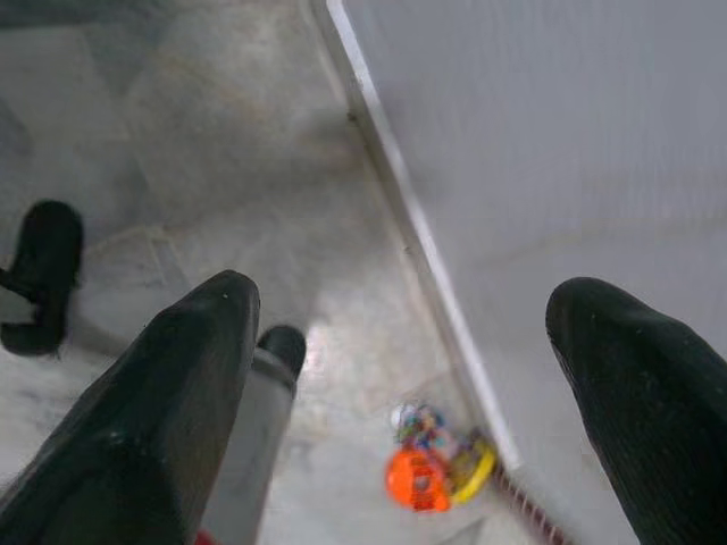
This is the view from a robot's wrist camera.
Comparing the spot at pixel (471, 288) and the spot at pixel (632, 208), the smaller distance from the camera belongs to the spot at pixel (632, 208).
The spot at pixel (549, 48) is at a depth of 0.231 metres.
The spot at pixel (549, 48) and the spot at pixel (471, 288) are 0.315 metres apart.
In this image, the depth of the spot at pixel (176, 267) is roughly 0.610 metres.
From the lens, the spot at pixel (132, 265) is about 0.604 metres away.
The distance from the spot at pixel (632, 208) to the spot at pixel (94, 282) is 0.615 metres.
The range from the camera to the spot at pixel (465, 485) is 0.619 metres.
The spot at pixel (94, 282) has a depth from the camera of 0.600 metres.
